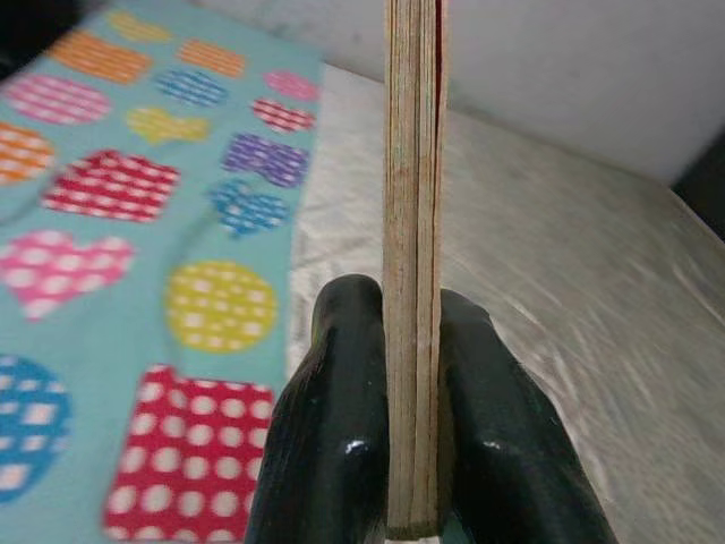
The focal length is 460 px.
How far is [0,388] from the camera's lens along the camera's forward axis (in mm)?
382

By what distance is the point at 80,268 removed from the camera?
0.492m

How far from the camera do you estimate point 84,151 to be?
626 millimetres

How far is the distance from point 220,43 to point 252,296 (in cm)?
75.3

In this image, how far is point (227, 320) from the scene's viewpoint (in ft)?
1.687

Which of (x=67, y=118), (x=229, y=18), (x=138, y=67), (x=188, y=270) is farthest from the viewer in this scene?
(x=229, y=18)

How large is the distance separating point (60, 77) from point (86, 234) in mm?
367

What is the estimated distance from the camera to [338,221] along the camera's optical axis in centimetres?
73.3

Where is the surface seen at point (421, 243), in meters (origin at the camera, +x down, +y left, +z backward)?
(-0.004, -0.009, -0.072)

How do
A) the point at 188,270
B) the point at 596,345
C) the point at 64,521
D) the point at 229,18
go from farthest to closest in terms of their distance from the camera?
the point at 229,18 > the point at 596,345 > the point at 188,270 > the point at 64,521

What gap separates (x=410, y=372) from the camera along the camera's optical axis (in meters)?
0.071

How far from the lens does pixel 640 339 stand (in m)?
0.806

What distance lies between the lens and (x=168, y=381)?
432 mm

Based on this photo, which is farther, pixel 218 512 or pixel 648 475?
pixel 648 475

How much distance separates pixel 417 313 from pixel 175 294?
0.494 m

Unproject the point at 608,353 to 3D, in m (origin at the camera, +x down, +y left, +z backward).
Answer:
(0.132, -0.390, -0.742)

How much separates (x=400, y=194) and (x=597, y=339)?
0.787m

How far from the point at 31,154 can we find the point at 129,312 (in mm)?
290

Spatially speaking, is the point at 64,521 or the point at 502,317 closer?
the point at 64,521

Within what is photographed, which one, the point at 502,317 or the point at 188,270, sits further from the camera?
the point at 502,317

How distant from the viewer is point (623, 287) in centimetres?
92.6

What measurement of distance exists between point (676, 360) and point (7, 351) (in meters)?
0.949

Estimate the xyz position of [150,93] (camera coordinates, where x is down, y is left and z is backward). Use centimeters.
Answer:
(-30.6, 37.4, -79.1)
